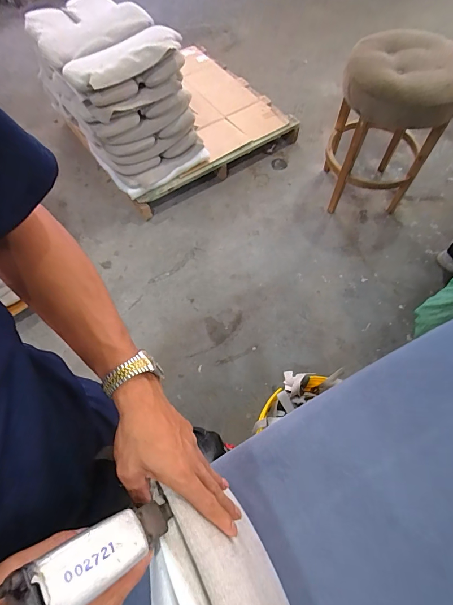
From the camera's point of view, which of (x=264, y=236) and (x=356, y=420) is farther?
(x=264, y=236)

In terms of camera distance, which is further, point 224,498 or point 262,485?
point 262,485

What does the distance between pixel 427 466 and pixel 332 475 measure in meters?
0.14

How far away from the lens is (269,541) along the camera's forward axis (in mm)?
417

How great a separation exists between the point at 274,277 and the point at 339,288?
29.7 cm

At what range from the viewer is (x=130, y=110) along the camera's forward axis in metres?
1.41

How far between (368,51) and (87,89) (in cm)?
102.2

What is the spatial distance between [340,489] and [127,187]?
1.61m

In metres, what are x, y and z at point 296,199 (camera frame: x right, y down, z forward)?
(0.376, -0.538, 1.793)

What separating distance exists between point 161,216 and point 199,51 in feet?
4.59

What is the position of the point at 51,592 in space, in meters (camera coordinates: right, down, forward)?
(-0.110, 0.182, 0.186)

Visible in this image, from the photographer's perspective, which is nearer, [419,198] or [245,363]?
[245,363]

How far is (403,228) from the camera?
5.344ft

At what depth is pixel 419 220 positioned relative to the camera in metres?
1.66

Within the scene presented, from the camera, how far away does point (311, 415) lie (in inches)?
20.37

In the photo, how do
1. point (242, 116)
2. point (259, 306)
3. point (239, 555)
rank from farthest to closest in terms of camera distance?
point (242, 116) > point (259, 306) > point (239, 555)

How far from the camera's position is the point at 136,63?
1.30 meters

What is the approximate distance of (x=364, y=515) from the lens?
436 mm

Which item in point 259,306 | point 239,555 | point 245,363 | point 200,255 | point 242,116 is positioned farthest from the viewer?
point 242,116

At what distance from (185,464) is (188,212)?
160.2 centimetres

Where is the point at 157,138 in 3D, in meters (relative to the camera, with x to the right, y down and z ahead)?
(-0.318, -0.745, 1.581)

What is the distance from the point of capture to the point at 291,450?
489 mm

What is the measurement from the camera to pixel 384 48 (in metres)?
1.27
